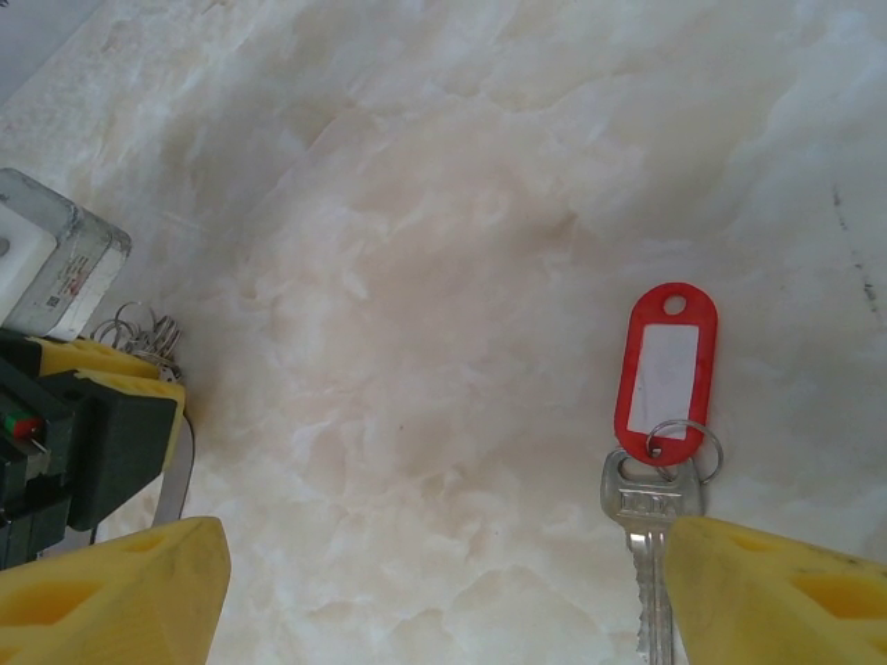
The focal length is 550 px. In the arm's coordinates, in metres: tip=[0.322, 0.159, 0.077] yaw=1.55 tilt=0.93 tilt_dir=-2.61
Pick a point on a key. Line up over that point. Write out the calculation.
Key: pixel (642, 527)
Where the gripper would land: (590, 528)
Gap right in the picture: about 0.014 m
Gap up in the picture: about 0.001 m
Picture right, in the arm's axes = (cos(yaw), sin(yaw)) = (cos(1.55), sin(1.55)) = (0.021, 1.000)
Picture up, in the arm's axes = (-sin(yaw), cos(yaw)) = (-1.000, 0.021)
Move = gap right * picture right + gap up * picture up = 0.014 * (0.021, 1.000) + 0.001 * (-1.000, 0.021) = (-0.001, 0.014) m
Goal = tip + move = (0.322, 0.159) + (-0.001, 0.014) = (0.321, 0.173) m
Distance to move = sqrt((-0.001)^2 + 0.014^2) = 0.014 m
Lined up to begin with (within 0.02 m)? 0.014 < 0.02, so yes
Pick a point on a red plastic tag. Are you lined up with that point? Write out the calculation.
Red plastic tag: pixel (668, 371)
Where the gripper would land: (590, 528)
Gap right in the picture: about 0.026 m
Gap up in the picture: about 0.040 m
Picture right, in the arm's axes = (cos(yaw), sin(yaw)) = (cos(1.55), sin(1.55)) = (0.021, 1.000)
Picture up, in the arm's axes = (-sin(yaw), cos(yaw)) = (-1.000, 0.021)
Move = gap right * picture right + gap up * picture up = 0.026 * (0.021, 1.000) + 0.040 * (-1.000, 0.021) = (-0.039, 0.027) m
Goal = tip + move = (0.322, 0.159) + (-0.039, 0.027) = (0.283, 0.186) m
Distance to move = sqrt((-0.039)^2 + 0.027^2) = 0.047 m
Lined up (within 0.02 m)? 0.047 >= 0.02, so no
